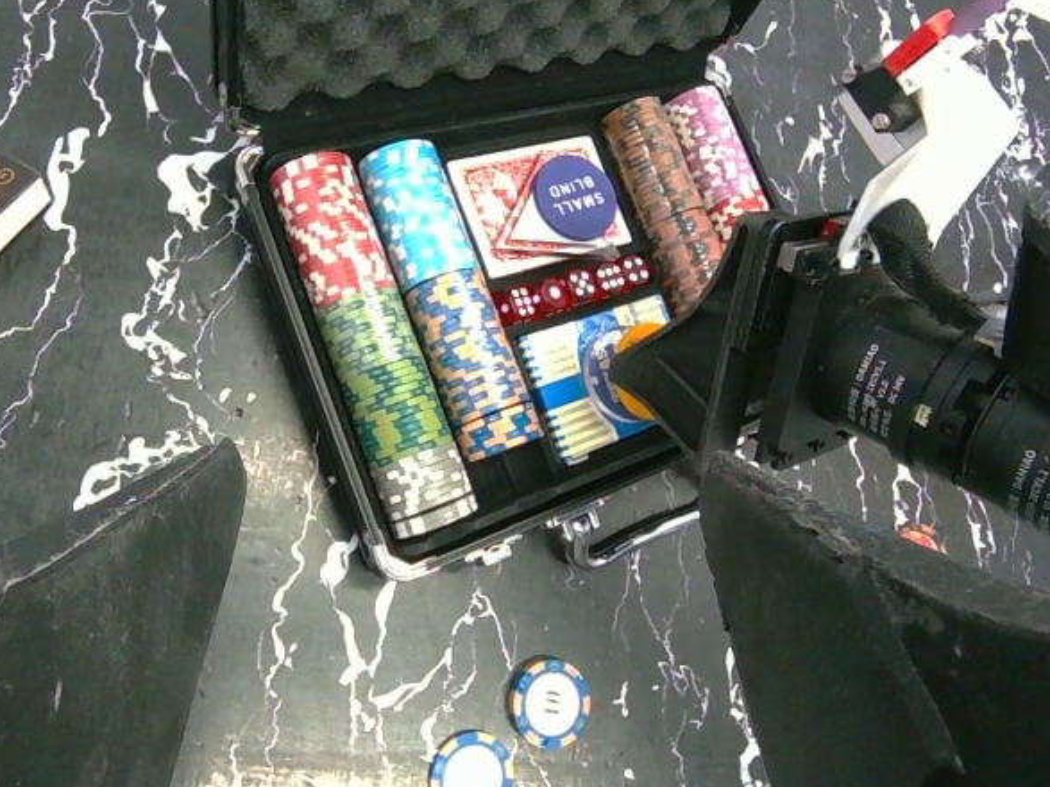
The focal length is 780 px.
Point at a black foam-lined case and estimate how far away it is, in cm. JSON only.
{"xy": [457, 40], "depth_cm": 36.4}
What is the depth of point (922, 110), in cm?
24.9
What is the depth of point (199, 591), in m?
0.13
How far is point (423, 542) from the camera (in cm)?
33.1
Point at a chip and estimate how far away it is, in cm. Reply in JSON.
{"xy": [546, 693], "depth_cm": 36.6}
